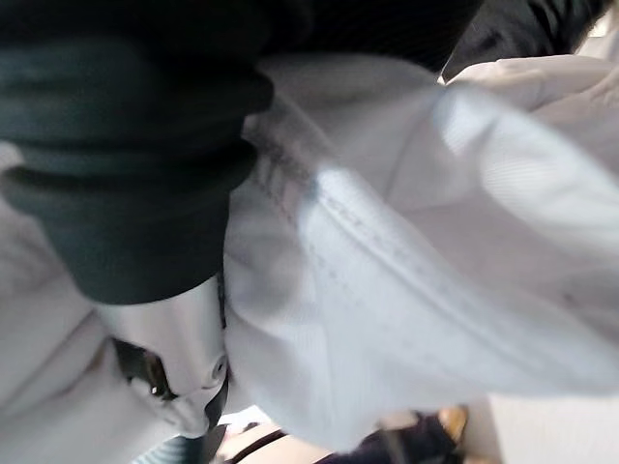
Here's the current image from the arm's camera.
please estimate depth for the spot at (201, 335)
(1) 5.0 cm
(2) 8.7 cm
2
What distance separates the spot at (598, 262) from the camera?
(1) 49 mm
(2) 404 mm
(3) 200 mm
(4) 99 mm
4
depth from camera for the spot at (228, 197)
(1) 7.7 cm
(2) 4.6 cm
1
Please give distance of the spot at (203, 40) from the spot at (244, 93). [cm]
1.3 cm.
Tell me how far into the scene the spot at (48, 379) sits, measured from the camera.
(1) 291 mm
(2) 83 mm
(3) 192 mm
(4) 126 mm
2
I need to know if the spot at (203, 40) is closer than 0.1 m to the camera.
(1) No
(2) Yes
2
